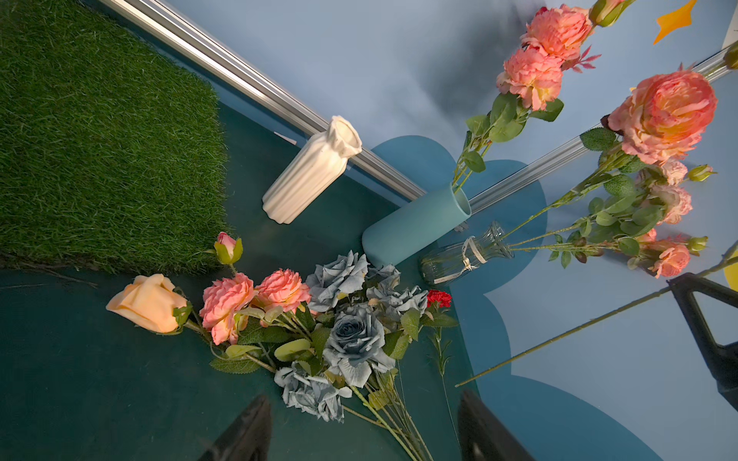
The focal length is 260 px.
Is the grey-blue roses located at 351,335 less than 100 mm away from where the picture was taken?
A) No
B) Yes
A
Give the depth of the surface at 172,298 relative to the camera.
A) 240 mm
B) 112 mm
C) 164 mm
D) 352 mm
A
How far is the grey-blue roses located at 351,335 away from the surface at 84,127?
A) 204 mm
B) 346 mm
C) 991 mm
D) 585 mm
B
